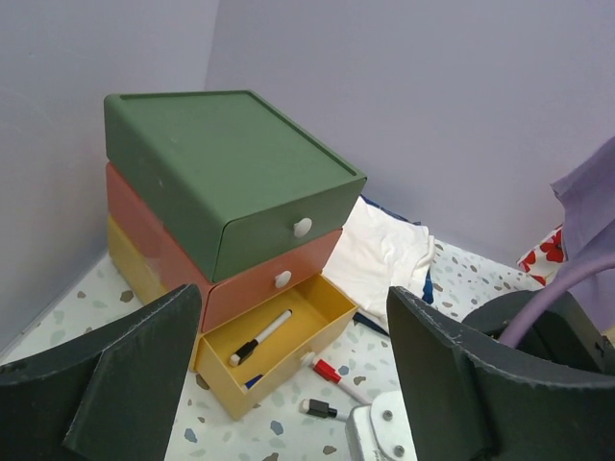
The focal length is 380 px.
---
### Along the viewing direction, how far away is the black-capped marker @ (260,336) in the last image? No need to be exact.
about 45 cm

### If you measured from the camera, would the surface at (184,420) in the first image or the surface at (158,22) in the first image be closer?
the surface at (184,420) in the first image

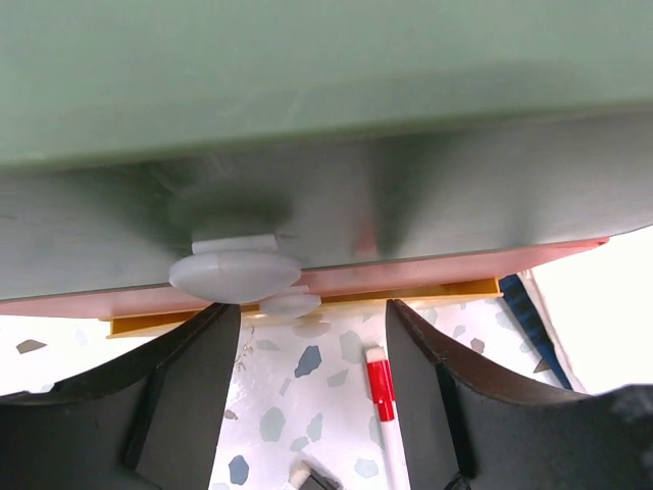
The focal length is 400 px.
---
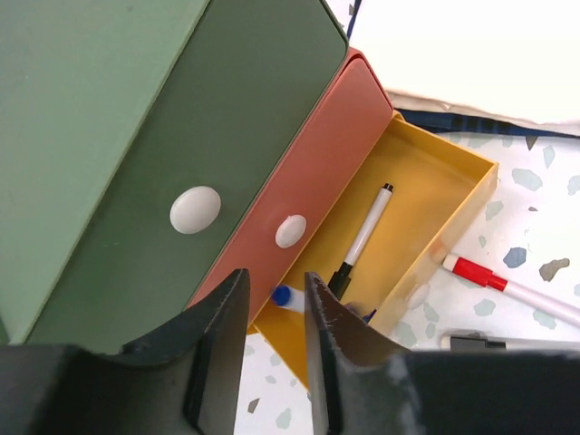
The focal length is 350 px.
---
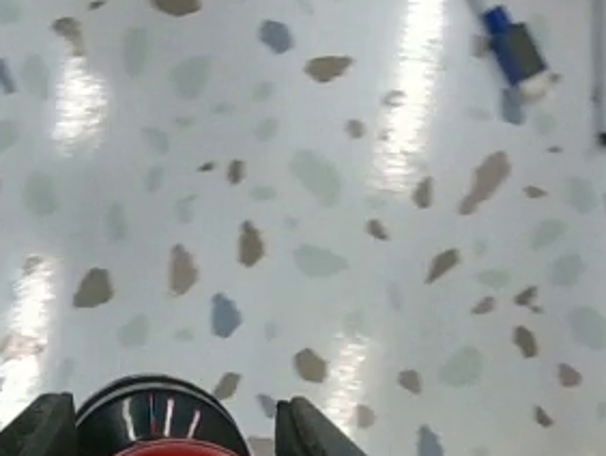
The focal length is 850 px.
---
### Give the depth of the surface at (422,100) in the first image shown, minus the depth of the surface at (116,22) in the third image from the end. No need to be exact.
62 cm

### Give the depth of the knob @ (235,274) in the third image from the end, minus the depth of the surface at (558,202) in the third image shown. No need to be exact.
-15 cm

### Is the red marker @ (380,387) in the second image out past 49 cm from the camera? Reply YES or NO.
NO

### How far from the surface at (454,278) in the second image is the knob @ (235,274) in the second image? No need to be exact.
about 11 cm

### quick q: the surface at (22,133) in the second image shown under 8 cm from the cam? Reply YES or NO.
YES

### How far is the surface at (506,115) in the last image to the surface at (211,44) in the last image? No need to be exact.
about 13 cm

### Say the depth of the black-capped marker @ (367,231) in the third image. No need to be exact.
about 28 cm

